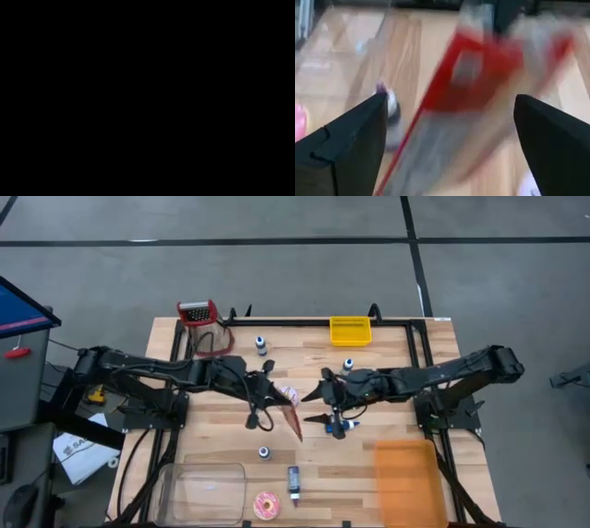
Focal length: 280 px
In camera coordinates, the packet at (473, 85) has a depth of 132 millimetres.
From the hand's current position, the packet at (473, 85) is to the right.
